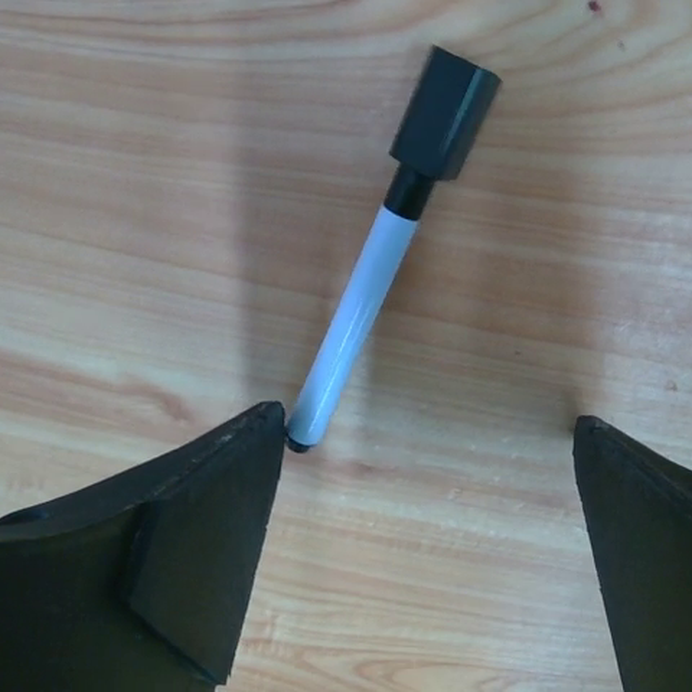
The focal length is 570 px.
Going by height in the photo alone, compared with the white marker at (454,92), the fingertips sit lower.
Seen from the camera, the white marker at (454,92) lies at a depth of 11.5 cm.
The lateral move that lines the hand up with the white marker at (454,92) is 0.5 cm right.
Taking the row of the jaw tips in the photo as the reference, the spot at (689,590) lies below it.
